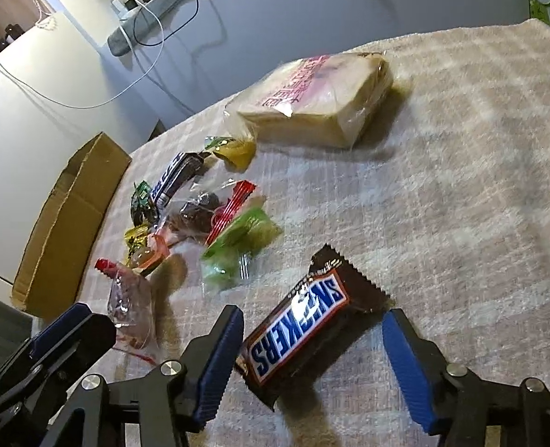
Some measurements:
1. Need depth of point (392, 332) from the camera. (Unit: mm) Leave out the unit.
96
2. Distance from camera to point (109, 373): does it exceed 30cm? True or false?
False
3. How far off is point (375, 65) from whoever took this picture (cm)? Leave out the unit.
16.9
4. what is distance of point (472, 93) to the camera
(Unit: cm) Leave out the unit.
15.7
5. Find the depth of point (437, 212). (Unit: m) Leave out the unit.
0.129
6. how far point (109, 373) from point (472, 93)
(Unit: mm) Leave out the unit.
360
